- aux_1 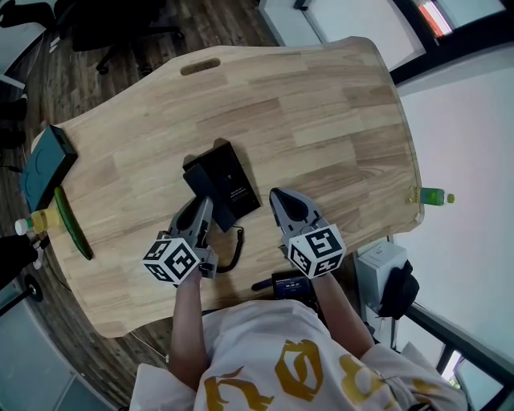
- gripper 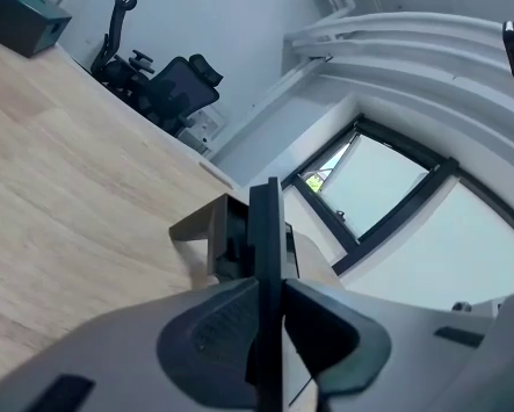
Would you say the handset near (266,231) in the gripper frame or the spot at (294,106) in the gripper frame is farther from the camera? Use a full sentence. Comparing how far the handset near (266,231) in the gripper frame and the spot at (294,106) in the gripper frame are from the camera, the farther is the spot at (294,106) in the gripper frame.
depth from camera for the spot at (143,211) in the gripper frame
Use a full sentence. From the look of it, the spot at (143,211) in the gripper frame is 17.8 centimeters from the camera.
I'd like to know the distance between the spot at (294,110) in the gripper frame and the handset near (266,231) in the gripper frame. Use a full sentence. The handset near (266,231) in the gripper frame lies at a distance from the spot at (294,110) in the gripper frame of about 177.8 centimeters.
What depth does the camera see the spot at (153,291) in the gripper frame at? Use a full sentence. The spot at (153,291) in the gripper frame lies at roughly 13.0 centimeters from the camera.
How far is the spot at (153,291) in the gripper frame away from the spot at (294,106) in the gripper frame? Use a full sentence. The straight-line distance between the spot at (153,291) in the gripper frame and the spot at (294,106) in the gripper frame is 190.5 centimeters.
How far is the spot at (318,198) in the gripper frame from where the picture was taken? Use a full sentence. The distance from the camera to the spot at (318,198) in the gripper frame is 129.6 centimeters.
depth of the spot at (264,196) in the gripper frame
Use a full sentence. From the lens, the spot at (264,196) in the gripper frame is about 11.6 centimeters away.
